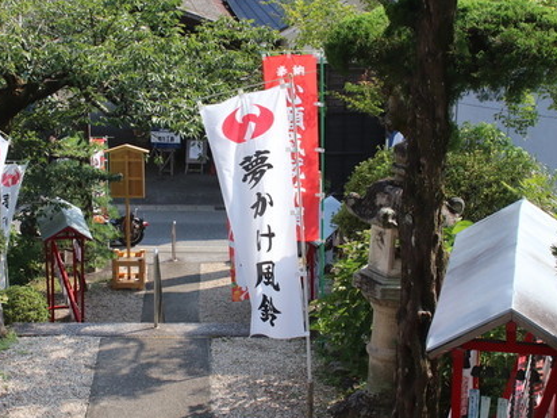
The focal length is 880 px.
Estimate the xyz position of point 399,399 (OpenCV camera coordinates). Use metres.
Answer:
(0.93, 1.48, 7.00)

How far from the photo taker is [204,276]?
16844mm

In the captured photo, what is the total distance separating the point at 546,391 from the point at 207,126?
14.0 ft

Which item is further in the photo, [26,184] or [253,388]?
[26,184]

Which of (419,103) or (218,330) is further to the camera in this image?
(218,330)

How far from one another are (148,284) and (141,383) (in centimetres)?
674

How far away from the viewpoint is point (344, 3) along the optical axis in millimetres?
16970

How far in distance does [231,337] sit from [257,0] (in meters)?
17.0

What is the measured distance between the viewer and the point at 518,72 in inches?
265

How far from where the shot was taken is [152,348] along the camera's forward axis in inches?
432

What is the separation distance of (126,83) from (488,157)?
481cm

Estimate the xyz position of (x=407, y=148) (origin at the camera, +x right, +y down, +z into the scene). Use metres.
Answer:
(0.95, -0.45, 6.78)

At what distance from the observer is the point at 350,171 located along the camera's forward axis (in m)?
21.9

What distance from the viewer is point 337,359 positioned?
1052 cm

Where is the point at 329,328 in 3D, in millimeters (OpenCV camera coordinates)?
(569, 1361, 10223)

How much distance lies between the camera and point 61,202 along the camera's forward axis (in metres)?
13.9

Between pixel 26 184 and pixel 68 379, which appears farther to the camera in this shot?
pixel 26 184

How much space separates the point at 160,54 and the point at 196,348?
4.40 meters

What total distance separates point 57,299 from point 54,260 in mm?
1159

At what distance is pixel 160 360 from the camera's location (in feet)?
34.7

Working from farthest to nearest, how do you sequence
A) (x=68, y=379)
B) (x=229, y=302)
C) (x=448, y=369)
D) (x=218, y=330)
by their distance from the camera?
1. (x=229, y=302)
2. (x=218, y=330)
3. (x=68, y=379)
4. (x=448, y=369)

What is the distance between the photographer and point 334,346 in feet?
34.2

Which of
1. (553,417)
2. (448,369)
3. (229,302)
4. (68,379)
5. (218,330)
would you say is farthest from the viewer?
(229,302)
